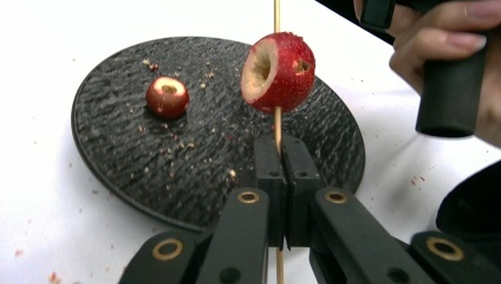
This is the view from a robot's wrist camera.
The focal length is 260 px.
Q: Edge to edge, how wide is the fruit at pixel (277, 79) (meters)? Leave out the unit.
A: 0.027
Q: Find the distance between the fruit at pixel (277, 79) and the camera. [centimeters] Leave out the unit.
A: 8.6
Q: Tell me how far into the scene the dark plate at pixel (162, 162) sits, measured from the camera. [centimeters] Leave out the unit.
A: 15.4
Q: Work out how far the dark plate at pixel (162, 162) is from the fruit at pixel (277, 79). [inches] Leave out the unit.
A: 3.8
